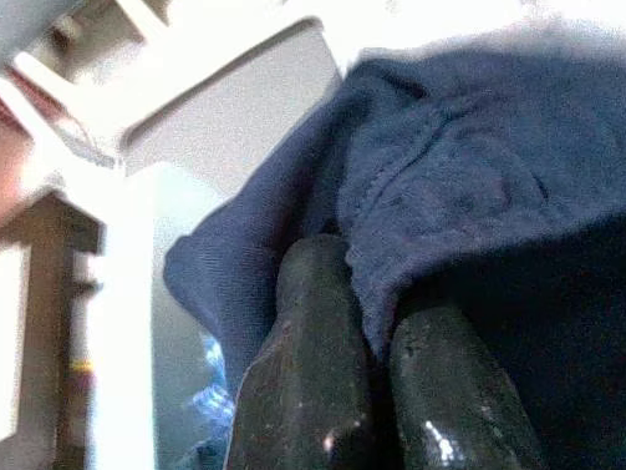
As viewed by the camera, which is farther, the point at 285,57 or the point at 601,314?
the point at 285,57

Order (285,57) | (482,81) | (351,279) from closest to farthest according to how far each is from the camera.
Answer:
(351,279) → (482,81) → (285,57)

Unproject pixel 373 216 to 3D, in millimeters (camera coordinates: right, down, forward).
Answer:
(10, -3, 79)

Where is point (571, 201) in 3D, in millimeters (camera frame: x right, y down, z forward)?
(38, -5, 72)

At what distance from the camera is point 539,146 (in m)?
0.082

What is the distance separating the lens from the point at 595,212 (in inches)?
2.76

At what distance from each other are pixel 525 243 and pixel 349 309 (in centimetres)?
2.6

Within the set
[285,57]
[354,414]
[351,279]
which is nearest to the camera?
[354,414]

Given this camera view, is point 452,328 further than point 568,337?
No

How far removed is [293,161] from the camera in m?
0.098

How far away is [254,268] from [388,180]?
0.028 metres

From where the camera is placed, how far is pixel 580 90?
0.295ft

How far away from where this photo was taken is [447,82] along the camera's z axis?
0.099 m

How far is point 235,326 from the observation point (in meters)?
0.084

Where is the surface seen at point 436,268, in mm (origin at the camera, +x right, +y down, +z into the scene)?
(16, 4, 63)

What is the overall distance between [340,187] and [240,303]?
3.1 centimetres

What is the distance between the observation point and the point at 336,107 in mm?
101

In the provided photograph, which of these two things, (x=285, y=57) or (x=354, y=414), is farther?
(x=285, y=57)

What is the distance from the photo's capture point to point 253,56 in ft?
2.347

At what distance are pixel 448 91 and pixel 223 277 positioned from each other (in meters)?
0.056

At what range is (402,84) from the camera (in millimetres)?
105

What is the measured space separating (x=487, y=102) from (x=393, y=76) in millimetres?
22
